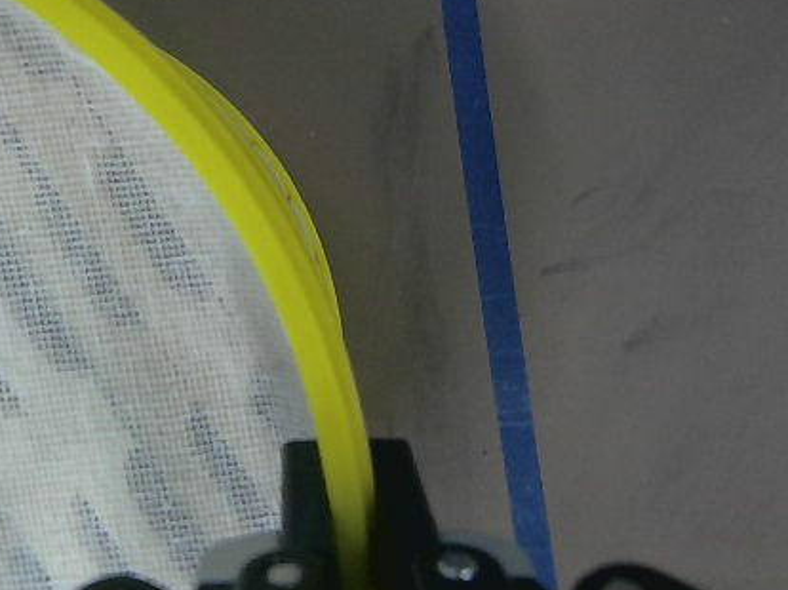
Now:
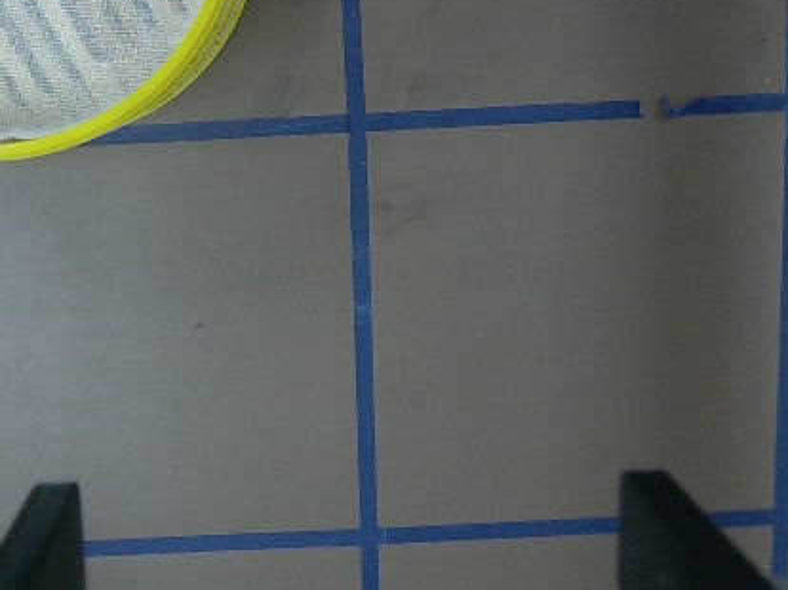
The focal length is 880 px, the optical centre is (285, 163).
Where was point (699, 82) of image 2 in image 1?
out of view
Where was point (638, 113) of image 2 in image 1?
out of view
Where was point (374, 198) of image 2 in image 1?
out of view
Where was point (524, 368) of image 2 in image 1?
out of view
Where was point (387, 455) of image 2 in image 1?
out of view
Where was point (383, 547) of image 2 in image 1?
out of view
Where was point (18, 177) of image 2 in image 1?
out of view
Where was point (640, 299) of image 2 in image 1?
out of view
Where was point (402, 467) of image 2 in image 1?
out of view
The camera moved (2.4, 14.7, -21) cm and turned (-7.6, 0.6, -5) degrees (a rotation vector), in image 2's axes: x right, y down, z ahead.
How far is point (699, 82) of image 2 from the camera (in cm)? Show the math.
In image 1: out of view, so can't triangulate
Estimated depth ≈ 47.6 cm
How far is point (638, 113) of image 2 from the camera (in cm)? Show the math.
In image 1: out of view, so can't triangulate
Estimated depth ≈ 47.8 cm
